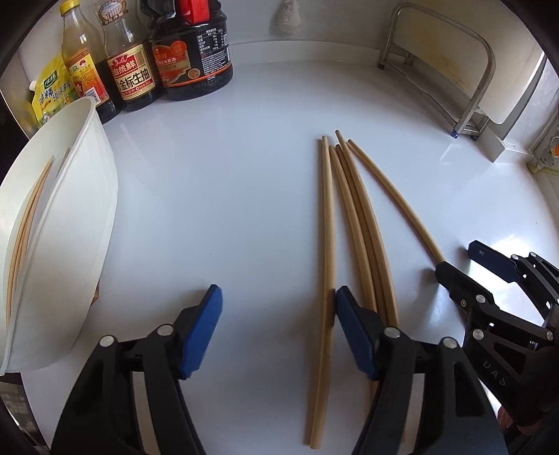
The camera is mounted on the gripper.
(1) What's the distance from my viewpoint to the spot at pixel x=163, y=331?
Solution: 2.7 in.
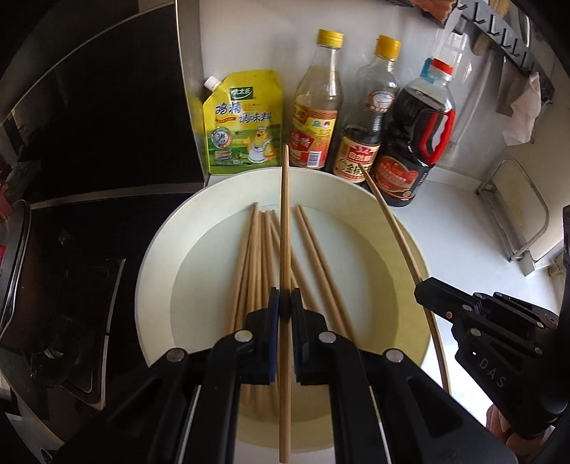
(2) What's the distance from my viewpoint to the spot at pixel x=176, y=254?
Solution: 8.8 in.
